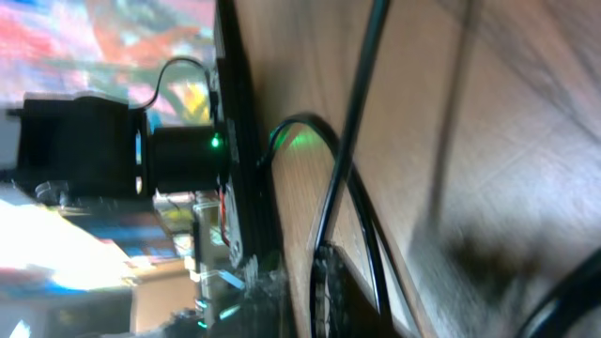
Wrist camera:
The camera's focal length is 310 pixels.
Please identify which of the point at column 376, row 199 and the point at column 295, row 76 is nearest the camera. Reply in plain English.
Answer:
Closer: the point at column 376, row 199
Please identify which of the point at column 70, row 140 and the point at column 124, row 52 is nearest the camera. Reply in plain English.
Answer:
Closer: the point at column 70, row 140
Please identify which of the point at column 60, row 31 and the point at column 594, row 129 is nearest the camera. Reply in plain English.
Answer:
Closer: the point at column 594, row 129
is the camera less than 0.05 meters away from the point at column 356, row 212
Answer:
No
The point at column 356, row 212 from the point at column 60, row 31, distance? Reply in plain English.
Answer:
It comes to 0.935 meters.
